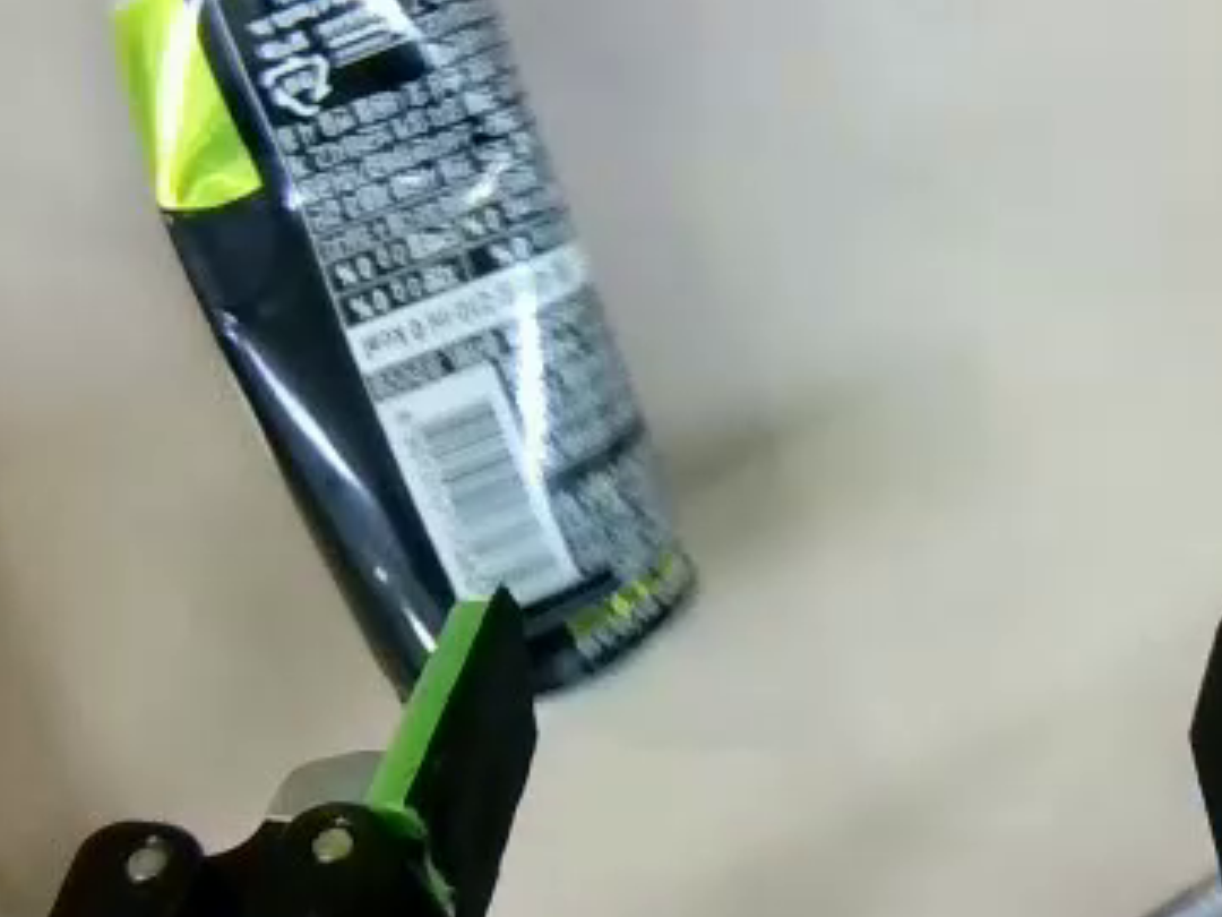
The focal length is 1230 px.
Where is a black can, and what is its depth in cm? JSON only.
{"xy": [412, 307], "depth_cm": 15.0}
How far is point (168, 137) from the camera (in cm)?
14.2
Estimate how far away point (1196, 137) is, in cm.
23.5
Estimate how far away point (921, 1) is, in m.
0.213
